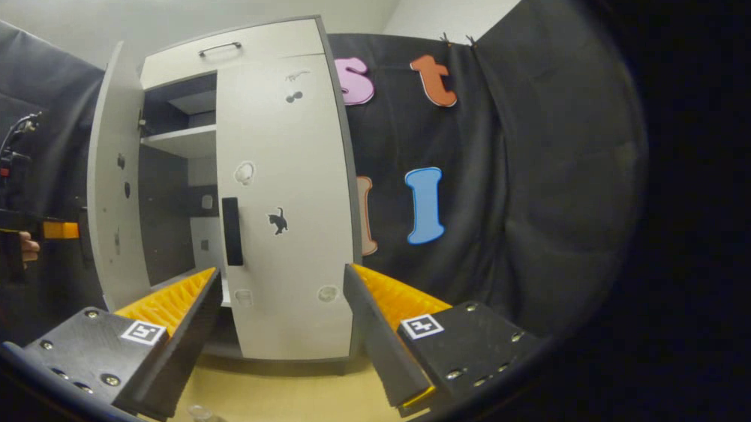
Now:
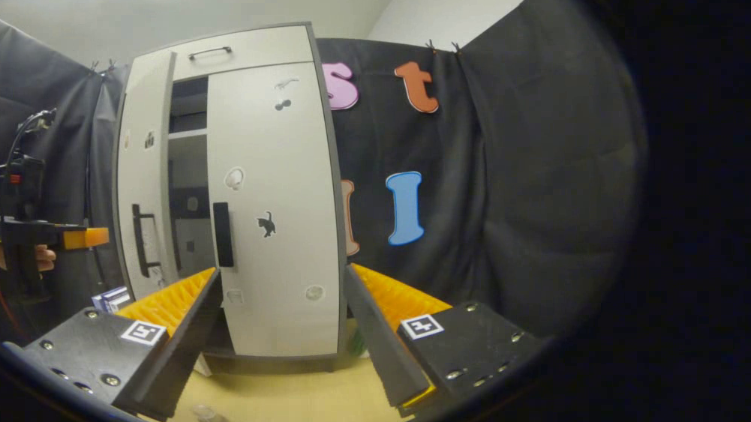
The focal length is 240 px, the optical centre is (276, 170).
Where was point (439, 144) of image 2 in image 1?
[458, 139]
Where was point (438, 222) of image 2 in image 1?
[459, 220]
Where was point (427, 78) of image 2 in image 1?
[443, 71]
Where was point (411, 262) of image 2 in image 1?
[430, 262]
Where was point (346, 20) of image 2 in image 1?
[360, 17]
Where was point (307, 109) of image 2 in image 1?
[320, 100]
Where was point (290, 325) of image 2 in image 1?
[301, 327]
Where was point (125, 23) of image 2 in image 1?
[138, 26]
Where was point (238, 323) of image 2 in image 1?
[246, 324]
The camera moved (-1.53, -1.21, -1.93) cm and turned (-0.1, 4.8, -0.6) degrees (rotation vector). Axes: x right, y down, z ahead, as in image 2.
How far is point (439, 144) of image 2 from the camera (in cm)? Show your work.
In image 1: (458, 139)
Lens distortion: too large to triangulate
Depth by eye ≈ 83.2 cm
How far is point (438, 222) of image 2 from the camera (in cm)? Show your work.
In image 1: (459, 220)
Lens distortion: too large to triangulate
Depth by eye ≈ 79.1 cm
